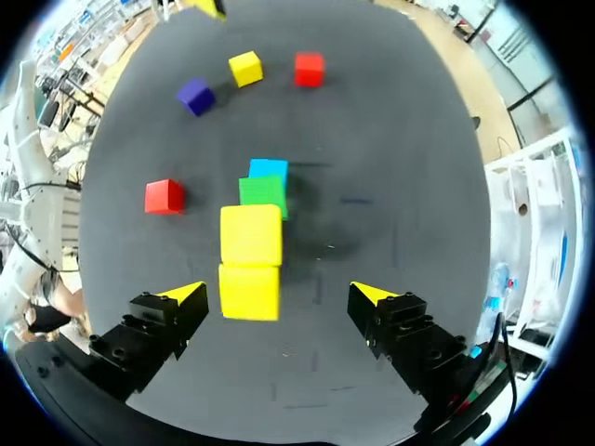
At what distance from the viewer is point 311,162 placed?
189mm

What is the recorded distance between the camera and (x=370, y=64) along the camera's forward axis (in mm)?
200

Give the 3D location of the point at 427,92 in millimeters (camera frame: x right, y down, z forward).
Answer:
(217, -190, 195)

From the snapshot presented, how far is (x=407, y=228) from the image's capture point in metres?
0.181

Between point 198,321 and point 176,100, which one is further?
point 176,100

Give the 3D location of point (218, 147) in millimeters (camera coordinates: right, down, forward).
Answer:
(-71, -74, 193)

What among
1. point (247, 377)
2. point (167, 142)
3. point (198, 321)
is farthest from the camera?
point (167, 142)

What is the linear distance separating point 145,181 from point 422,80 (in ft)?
1.400

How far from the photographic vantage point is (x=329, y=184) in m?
0.187

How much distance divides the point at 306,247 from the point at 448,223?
0.181 m

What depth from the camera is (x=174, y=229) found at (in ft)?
0.613

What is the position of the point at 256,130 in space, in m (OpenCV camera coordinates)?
(-0.031, -0.091, 0.194)

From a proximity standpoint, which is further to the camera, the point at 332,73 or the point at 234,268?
the point at 332,73

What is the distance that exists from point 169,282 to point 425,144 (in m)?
0.344

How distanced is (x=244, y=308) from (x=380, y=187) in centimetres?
17.0

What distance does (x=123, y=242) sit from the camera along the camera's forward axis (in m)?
0.187

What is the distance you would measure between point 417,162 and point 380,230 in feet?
0.324

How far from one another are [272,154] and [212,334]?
20.2 cm

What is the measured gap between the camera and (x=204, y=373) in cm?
17.0

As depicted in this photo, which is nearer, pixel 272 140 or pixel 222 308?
pixel 222 308

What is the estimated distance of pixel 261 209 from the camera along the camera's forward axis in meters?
0.097

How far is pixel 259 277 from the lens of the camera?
95 millimetres

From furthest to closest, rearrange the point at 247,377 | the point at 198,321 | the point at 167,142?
the point at 167,142 > the point at 247,377 > the point at 198,321
